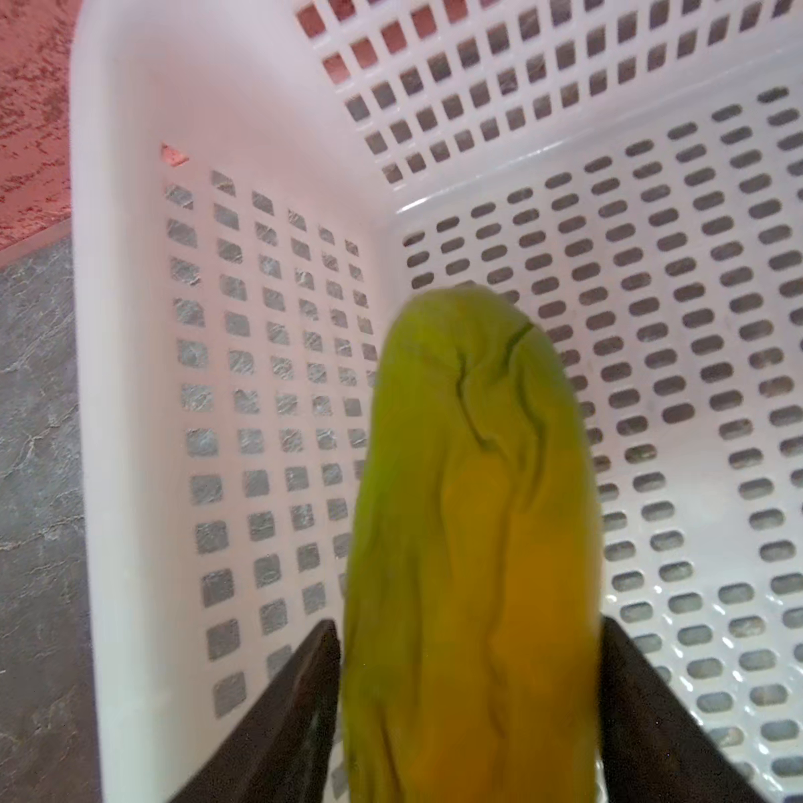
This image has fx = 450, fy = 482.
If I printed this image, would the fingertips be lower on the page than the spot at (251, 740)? no
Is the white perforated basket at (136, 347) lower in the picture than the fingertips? no
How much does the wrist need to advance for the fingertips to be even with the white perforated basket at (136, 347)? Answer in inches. 1.3 inches
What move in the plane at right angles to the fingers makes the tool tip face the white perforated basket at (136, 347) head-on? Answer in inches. 2.9 inches left, 2.0 inches up
